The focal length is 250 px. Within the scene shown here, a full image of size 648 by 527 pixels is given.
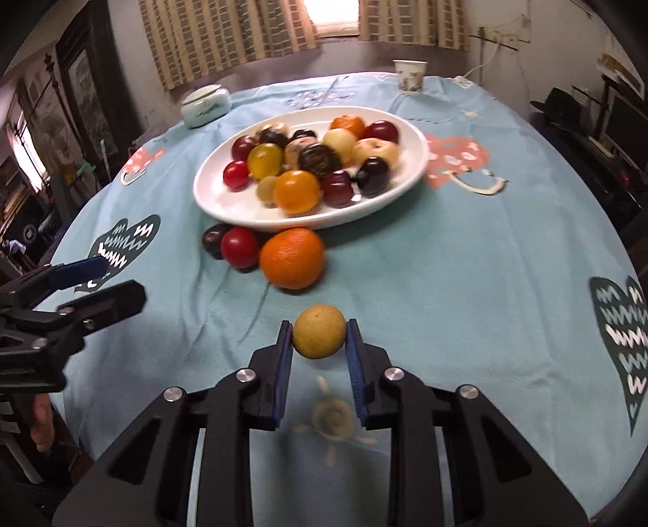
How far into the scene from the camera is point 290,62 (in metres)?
0.899

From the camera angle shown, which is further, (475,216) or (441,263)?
(475,216)

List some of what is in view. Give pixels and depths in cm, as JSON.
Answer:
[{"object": "white plate", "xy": [227, 202], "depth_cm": 24.1}, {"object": "table", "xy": [465, 283], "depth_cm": 15.5}, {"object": "small yellow fruit", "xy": [319, 331], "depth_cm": 10.7}]

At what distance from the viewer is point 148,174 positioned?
0.374 metres

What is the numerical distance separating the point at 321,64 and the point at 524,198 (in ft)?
3.738

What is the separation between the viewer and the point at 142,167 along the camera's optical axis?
1.355 feet

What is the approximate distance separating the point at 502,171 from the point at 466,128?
118 mm

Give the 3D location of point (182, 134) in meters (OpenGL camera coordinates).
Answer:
(-0.348, 0.328, -0.492)

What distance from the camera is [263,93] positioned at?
1.878ft

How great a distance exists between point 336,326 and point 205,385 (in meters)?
0.101

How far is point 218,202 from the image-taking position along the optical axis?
237 mm

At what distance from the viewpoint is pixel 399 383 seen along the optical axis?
0.070m

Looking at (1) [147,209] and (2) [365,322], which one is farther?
(1) [147,209]

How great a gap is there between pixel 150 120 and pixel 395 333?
1874 mm

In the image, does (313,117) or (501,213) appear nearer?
(501,213)

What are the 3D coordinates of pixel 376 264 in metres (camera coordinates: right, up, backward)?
(0.040, 0.001, -0.179)

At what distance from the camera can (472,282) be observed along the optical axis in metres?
0.155

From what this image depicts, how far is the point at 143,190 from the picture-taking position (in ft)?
1.100
